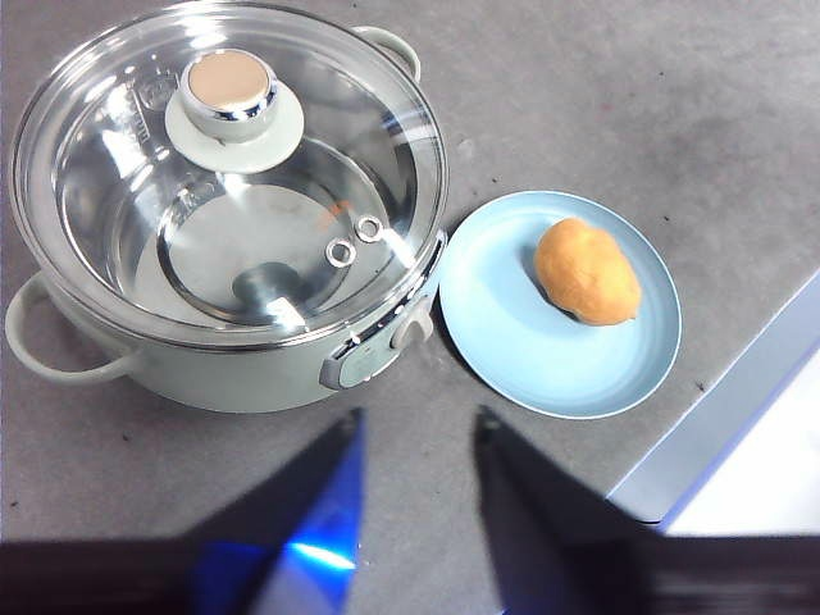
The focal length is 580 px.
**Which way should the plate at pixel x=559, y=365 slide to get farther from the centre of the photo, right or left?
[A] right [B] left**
A

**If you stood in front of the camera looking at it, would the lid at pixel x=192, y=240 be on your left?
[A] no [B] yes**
A

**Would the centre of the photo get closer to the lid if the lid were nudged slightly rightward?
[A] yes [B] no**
A

